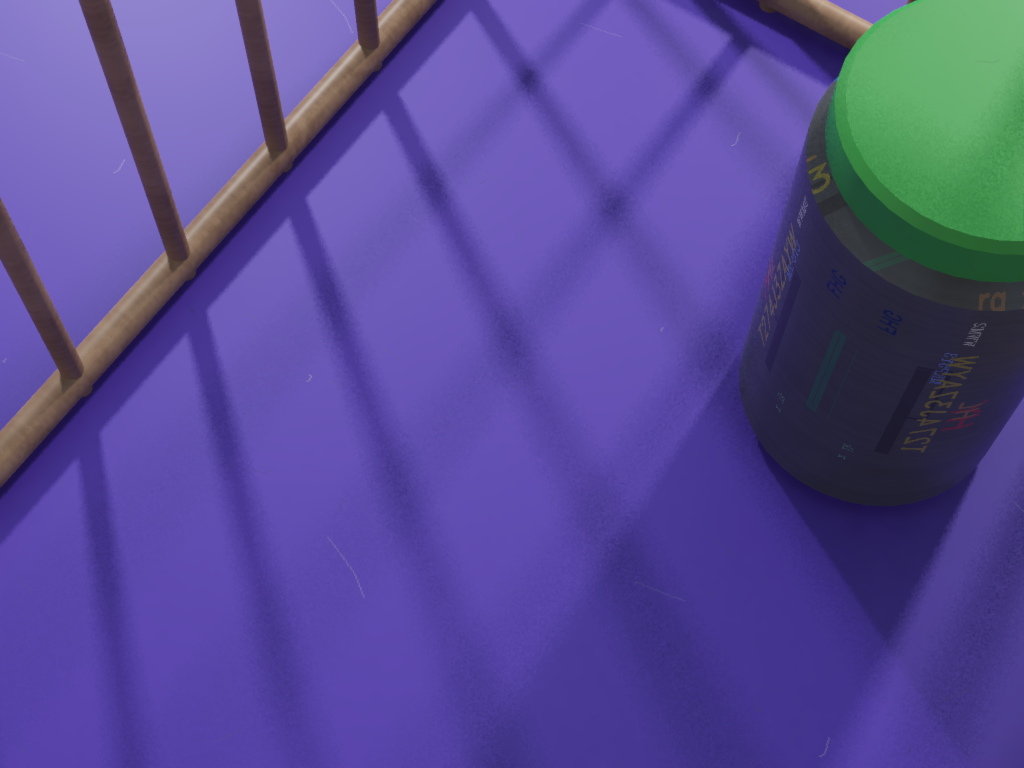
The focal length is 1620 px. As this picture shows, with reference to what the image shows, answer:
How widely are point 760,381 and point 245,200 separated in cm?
16.0

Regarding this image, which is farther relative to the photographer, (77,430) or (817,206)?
(77,430)

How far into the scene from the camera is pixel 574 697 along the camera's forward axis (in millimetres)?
421

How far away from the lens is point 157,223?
0.45m

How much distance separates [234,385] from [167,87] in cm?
10.7

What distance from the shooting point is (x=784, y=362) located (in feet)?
1.33

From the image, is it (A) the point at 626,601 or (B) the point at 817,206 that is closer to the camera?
(B) the point at 817,206

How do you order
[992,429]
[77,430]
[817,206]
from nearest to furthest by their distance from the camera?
[817,206], [992,429], [77,430]

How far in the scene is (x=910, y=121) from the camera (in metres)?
0.34

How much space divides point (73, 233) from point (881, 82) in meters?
0.25

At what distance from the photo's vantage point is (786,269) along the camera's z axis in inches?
15.17

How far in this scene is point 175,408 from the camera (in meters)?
0.46

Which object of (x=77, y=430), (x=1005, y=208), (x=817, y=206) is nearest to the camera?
(x=1005, y=208)

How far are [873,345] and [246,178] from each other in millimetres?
200

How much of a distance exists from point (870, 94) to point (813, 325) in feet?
0.20

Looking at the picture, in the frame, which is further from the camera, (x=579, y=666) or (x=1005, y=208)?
(x=579, y=666)

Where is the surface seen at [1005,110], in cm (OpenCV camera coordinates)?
(10.3, -5.7, 34.0)

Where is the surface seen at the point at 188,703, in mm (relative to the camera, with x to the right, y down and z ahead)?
(-83, 82, 419)

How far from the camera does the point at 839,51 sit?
0.52m

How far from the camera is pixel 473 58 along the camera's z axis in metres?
0.51

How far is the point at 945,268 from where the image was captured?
0.34m

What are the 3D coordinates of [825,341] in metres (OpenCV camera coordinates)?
(0.074, -0.010, 0.381)

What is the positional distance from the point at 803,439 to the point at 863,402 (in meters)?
0.04
